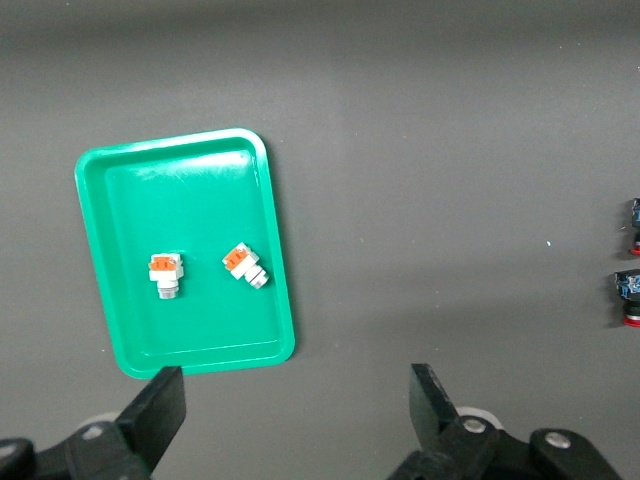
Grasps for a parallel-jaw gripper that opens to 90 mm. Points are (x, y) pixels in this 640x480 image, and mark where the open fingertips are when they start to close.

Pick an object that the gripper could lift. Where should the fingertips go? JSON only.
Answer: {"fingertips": [[165, 246], [178, 300]]}

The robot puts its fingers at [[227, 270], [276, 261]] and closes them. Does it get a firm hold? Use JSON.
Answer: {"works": false, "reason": "blocked"}

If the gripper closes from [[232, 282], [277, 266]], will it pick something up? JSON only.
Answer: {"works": false, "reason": "blocked"}

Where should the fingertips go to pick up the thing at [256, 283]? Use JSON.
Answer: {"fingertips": [[230, 243], [267, 287]]}

